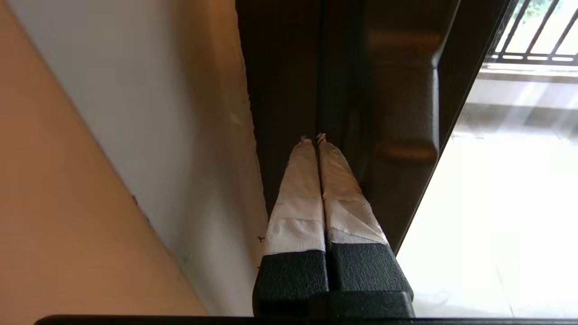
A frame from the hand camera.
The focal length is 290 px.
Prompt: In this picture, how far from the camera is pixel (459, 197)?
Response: Somewhere near 141.1 cm.

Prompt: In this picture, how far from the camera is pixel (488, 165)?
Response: Somewhere near 152.6 cm.

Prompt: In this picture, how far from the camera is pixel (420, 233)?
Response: Somewhere near 129.3 cm.

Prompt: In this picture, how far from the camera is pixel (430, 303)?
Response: Somewhere near 108.9 cm.

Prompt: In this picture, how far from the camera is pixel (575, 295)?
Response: Somewhere near 108.9 cm.

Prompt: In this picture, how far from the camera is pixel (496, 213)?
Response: Somewhere near 134.5 cm.

